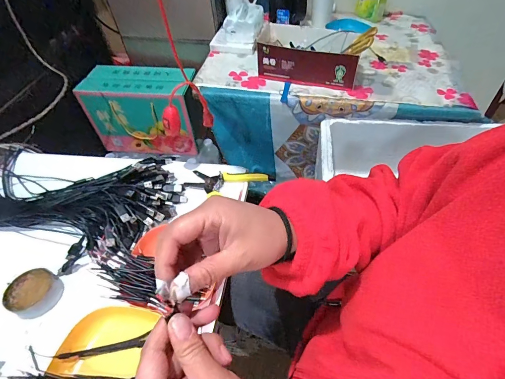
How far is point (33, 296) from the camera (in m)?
0.423
